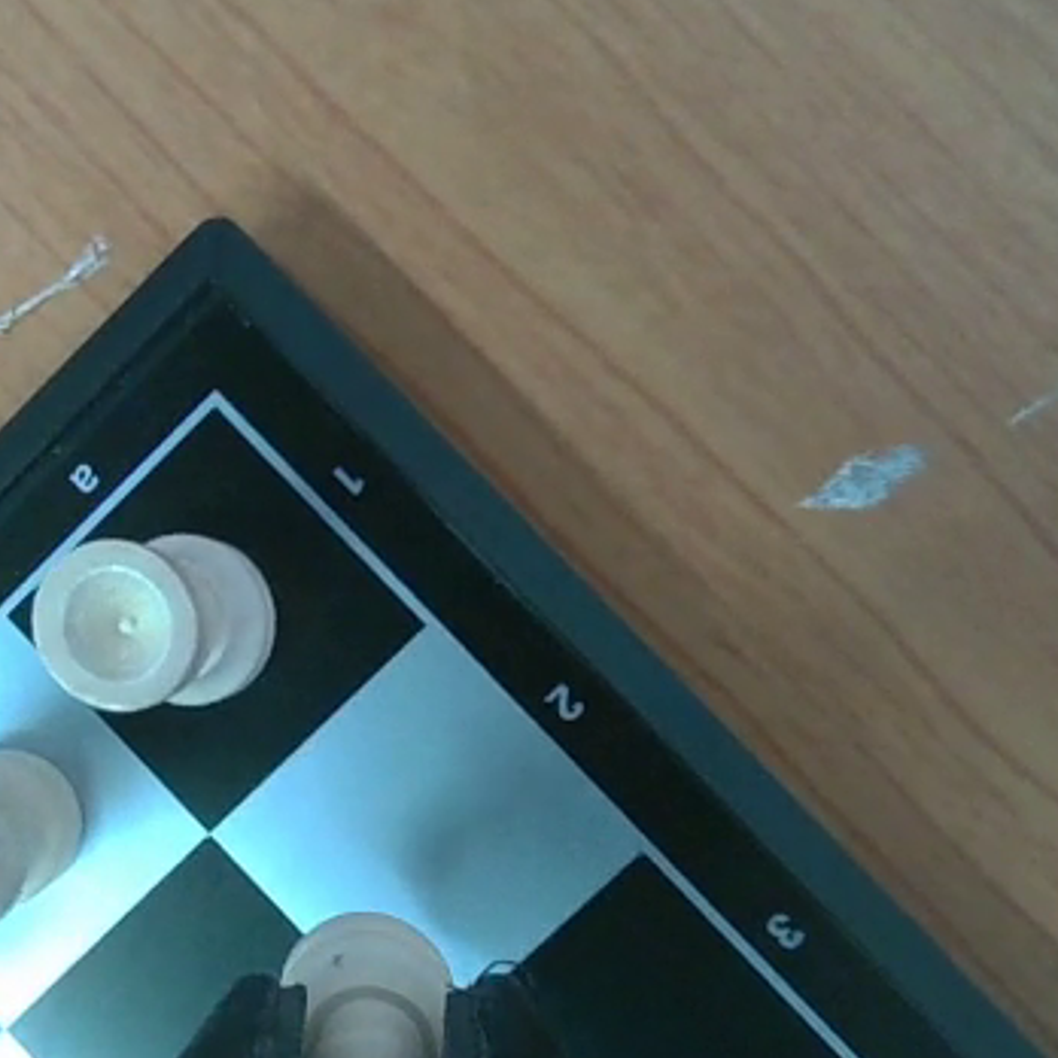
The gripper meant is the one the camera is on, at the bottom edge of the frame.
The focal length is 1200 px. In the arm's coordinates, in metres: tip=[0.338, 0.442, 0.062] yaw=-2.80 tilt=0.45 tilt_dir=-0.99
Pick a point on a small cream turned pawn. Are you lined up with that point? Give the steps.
Small cream turned pawn: pixel (372, 971)
Going straight down, the gripper lands at: (382, 1040)
Error right in the picture ≈ -0.001 m
Error up in the picture ≈ 0.006 m
Picture right, in the arm's axes = (cos(yaw), sin(yaw)) = (cos(-2.80), sin(-2.80)) = (-0.942, -0.335)
Picture up, in the arm's axes = (-sin(yaw), cos(yaw)) = (0.335, -0.942)
Move = error right × picture right + error up × picture up = -0.001 × (-0.942, -0.335) + 0.006 × (0.335, -0.942) = (0.003, -0.005) m
Goal = tip + move = (0.338, 0.442) + (0.003, -0.005) = (0.341, 0.437) m
Distance to move = √(0.003² + (-0.005)²) = 0.006 m
Lined up (within 0.02 m)? 0.006 < 0.02, so yes
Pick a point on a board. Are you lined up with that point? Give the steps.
Board: pixel (460, 755)
Going straight down, the gripper lands at: (382, 1040)
Error right in the picture ≈ 0.005 m
Error up in the picture ≈ 0.020 m
Picture right, in the arm's axes = (cos(yaw), sin(yaw)) = (cos(-2.80), sin(-2.80)) = (-0.942, -0.335)
Picture up, in the arm's axes = (-sin(yaw), cos(yaw)) = (0.335, -0.942)
Move = error right × picture right + error up × picture up = 0.005 × (-0.942, -0.335) + 0.020 × (0.335, -0.942) = (0.002, -0.021) m
Goal = tip + move = (0.338, 0.442) + (0.002, -0.021) = (0.340, 0.421) m
Distance to move = √(0.002² + (-0.021)²) = 0.021 m
Lined up (within 0.02 m)? 0.021 ≥ 0.02, so no
